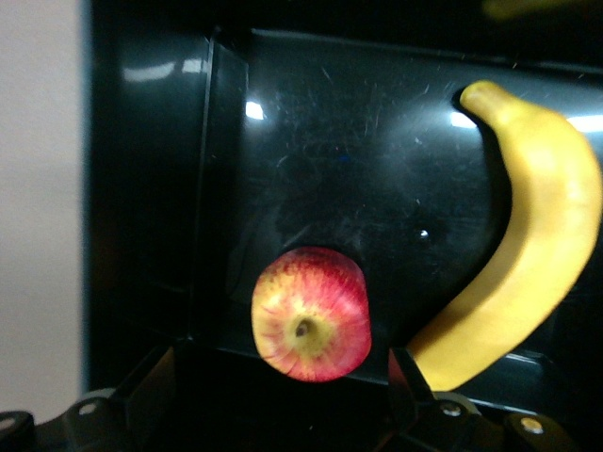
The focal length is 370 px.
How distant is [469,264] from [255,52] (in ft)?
0.610

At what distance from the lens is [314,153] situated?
22.8 centimetres

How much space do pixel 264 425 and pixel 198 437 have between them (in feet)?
0.127

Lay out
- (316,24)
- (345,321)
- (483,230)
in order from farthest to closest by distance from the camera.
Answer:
(483,230) > (316,24) > (345,321)

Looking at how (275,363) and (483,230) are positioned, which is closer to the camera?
(275,363)

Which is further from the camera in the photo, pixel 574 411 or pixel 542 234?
pixel 574 411

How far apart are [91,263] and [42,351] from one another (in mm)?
202

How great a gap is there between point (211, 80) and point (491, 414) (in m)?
0.284

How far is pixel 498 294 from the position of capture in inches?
7.78

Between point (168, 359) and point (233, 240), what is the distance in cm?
11.2

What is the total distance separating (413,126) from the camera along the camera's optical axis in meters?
0.217

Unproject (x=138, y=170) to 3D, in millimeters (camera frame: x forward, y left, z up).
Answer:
(177, 81, 29)

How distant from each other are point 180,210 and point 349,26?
0.470ft

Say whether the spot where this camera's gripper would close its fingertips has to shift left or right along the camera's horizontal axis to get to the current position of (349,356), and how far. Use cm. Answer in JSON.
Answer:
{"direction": "right", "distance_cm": 3.3}

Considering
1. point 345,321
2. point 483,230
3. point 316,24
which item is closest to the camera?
point 345,321

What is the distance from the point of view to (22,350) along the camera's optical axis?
0.298 meters

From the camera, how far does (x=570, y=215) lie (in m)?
0.181

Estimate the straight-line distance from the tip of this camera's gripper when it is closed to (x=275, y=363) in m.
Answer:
0.029

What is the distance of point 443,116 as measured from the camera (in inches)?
8.40

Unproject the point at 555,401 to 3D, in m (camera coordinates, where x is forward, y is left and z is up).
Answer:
(0.240, -0.167, -0.114)

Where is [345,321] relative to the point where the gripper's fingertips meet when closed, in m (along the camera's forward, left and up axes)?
(0.017, -0.031, 0.017)

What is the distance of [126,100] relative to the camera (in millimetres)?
160

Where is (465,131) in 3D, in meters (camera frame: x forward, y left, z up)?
(0.213, -0.095, 0.058)

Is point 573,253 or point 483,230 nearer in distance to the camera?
point 573,253

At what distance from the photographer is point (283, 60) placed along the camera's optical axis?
0.219 m

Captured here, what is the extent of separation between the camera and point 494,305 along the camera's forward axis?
198mm

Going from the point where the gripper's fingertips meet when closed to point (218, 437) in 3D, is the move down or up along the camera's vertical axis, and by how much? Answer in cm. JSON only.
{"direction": "down", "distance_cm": 5.6}
